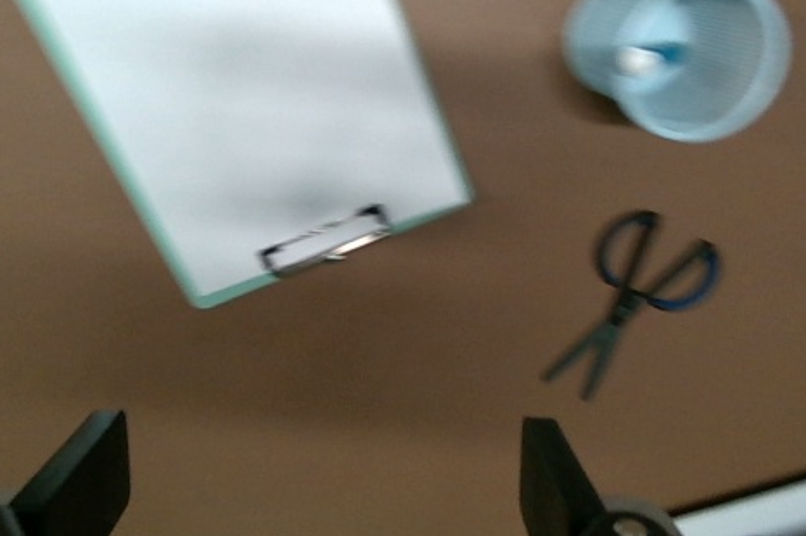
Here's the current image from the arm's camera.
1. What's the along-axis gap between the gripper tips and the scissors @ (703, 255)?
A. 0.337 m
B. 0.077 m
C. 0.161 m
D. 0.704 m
A
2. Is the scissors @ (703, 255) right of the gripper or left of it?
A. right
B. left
A
